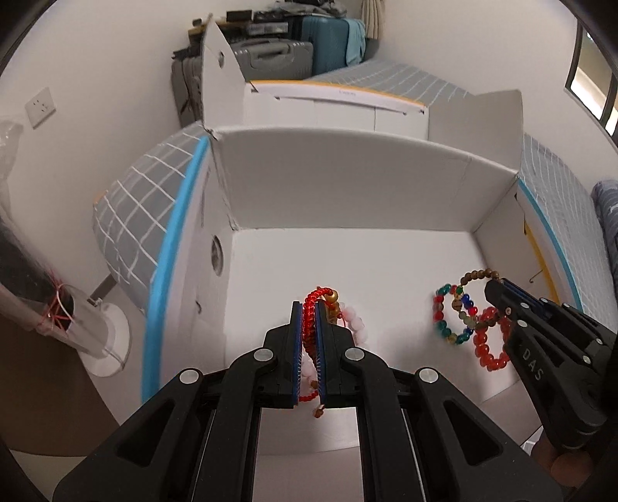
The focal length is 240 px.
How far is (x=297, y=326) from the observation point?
97 millimetres

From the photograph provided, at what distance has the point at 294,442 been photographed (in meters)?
0.148

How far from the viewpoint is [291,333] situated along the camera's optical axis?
0.297ft

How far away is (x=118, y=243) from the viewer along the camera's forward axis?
0.802 ft

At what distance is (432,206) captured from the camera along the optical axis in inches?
9.44

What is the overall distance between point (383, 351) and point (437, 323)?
2.67 inches

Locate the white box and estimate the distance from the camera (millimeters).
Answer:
(348,185), 211 millimeters

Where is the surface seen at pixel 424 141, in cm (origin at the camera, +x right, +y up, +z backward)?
(10.1, 9.7, -17.2)

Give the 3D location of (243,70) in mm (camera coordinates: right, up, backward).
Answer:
(-175, 498, -487)

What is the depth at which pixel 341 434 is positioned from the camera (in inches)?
6.07

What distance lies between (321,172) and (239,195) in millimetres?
77

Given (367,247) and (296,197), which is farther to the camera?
(367,247)

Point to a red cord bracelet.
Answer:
(311,321)

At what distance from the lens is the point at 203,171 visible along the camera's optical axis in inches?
5.53

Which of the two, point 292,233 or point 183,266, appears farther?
point 292,233

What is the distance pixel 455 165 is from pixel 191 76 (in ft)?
2.203

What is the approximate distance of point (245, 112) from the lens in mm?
332

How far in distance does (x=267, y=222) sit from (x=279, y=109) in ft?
0.735

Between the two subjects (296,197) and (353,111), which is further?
(353,111)
